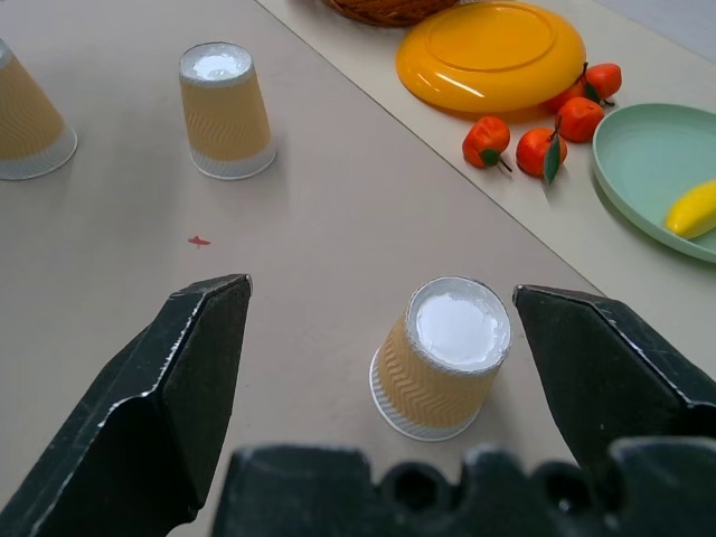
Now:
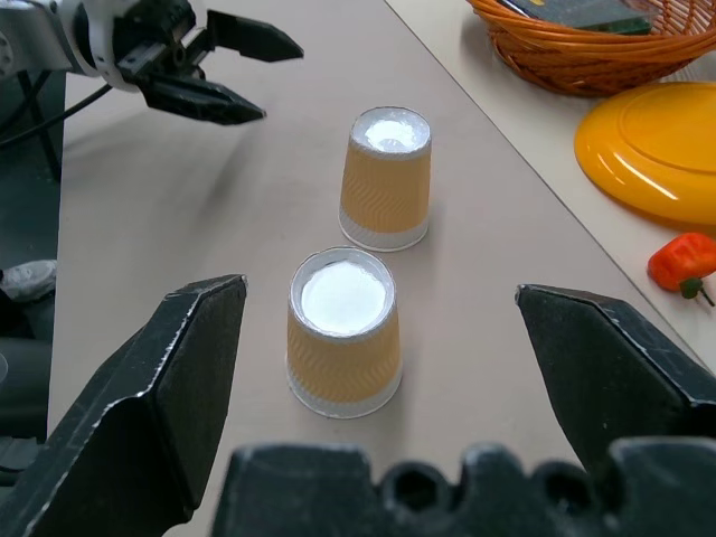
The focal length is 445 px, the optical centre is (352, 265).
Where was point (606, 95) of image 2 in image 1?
[416, 22]
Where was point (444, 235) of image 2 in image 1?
[293, 158]
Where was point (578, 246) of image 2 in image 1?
[408, 148]
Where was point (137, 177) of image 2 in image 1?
out of view
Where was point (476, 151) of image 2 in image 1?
[312, 84]
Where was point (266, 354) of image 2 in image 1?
[144, 284]
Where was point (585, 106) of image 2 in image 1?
[401, 34]
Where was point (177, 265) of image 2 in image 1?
[36, 228]
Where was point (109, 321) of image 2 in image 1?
out of view
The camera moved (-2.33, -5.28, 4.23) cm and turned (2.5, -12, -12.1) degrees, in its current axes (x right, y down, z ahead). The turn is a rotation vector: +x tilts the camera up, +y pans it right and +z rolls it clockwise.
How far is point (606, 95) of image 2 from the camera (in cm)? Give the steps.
In image 1: (416, 22)
Lens distortion: small
Corrected for the turn = (416, 22) rotated by (-2.5, 12, 12.1) degrees = (563, 61)
Parallax in x = 563 − 606 = -43 px
Pixels from centre = 563 − 352 = 211 px
Depth = (focal length × move right − pixels from centre × move ahead) / parallax = (445 × (-2.33) − 211 × 4.23) / (-43) = (-1036.85 − 892.53) / (-43) = -1929.38 / (-43) = 44.9 cm
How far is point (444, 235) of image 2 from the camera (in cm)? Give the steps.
In image 1: (293, 158)
Lens distortion: small
Corrected for the turn = (293, 158) rotated by (-2.5, 12, 12.1) degrees = (408, 178)
Parallax in y = 178 − 235 = -57 px
Pixels from centre = 178 − 265 = -87 px
Depth = (focal length × move down − pixels from centre × move ahead) / parallax = (445 × (-5.28) − (-87) × 4.23) / (-57) = (-2349.6 − (-368.01)) / (-57) = -1981.59 / (-57) = 34.8 cm
